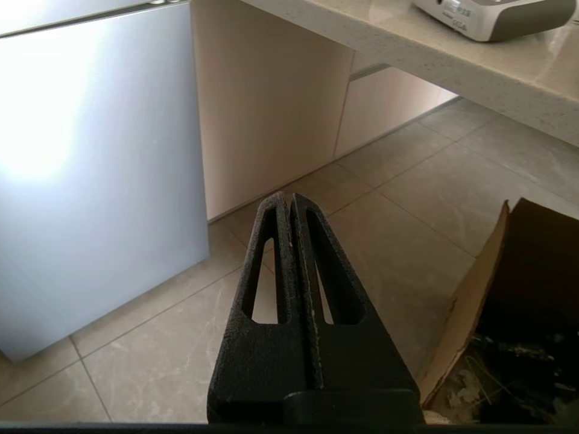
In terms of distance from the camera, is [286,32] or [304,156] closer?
[286,32]

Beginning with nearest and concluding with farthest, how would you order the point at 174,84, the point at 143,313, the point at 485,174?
the point at 174,84
the point at 143,313
the point at 485,174

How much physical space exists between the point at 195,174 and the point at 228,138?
0.607ft

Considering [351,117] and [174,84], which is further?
[351,117]

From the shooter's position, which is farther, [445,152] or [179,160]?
[445,152]

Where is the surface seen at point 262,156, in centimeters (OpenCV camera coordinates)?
(-9.0, -19.7, 126.5)

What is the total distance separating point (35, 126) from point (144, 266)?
49.8 cm

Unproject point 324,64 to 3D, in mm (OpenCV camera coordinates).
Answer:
(103, -464, 1205)

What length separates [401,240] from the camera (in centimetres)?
139.4

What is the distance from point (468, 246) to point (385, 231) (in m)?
0.279

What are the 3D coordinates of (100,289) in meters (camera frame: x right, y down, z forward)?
(-0.496, 0.188, 0.996)

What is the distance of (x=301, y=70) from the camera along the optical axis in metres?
1.156

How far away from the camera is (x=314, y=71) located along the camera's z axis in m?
1.197

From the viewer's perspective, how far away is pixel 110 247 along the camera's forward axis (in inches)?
36.87

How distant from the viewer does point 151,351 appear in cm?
103.4

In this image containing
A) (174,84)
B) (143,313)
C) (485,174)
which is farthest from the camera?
(485,174)

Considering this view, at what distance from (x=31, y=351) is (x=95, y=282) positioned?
0.802 ft

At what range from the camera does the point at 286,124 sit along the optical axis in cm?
125.5

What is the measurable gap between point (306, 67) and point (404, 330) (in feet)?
2.660

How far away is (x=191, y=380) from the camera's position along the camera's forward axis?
0.994 meters

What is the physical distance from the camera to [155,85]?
778 mm

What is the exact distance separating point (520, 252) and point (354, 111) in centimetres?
71.9

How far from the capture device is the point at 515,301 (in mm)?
1148
